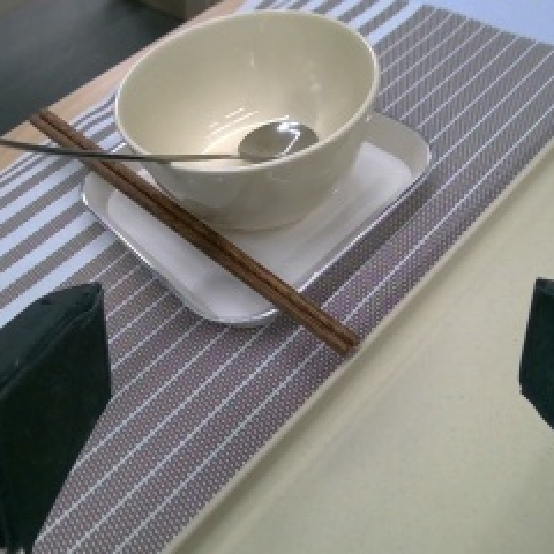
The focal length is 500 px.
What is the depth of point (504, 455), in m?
0.180
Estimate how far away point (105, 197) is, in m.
0.290
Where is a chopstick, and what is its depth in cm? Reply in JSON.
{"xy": [211, 243], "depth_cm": 23.6}
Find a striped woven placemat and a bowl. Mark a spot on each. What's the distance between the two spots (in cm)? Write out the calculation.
Striped woven placemat: pixel (485, 86), depth ≈ 30.5 cm
Bowl: pixel (257, 68), depth ≈ 27.2 cm
Offset in the image plane ≈ 13.9 cm
Depth offset = 30.5 - 27.2 = 3.3 cm
Straight-line distance = √(offset in the image plane² + depth offset²) = √(13.9² + 3.3²) = 14.3 cm
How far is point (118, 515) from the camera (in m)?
0.190
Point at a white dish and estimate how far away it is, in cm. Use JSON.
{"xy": [298, 248], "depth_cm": 24.9}
